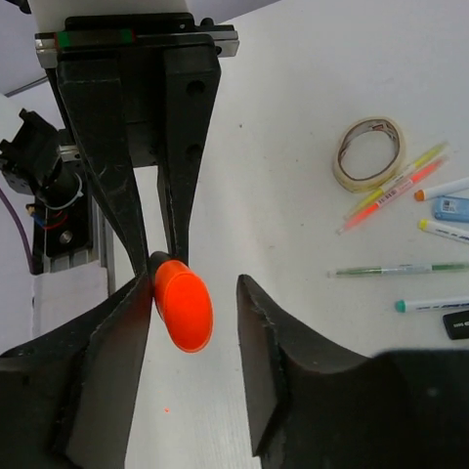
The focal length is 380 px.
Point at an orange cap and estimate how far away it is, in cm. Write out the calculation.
Location: (183, 297)
Endpoints: (161, 315), (208, 294)
Apparent size = √((208 - 161)² + (315 - 294)²) = 51 px
Real size ≈ 1.7 cm
Distance = focal length · real size / apparent size = 380 · 1.7 / 51 = 12.7 cm
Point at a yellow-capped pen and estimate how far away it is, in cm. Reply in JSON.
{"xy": [437, 150], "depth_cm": 44.7}
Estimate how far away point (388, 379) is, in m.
0.03
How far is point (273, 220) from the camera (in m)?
0.47
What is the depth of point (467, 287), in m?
0.37
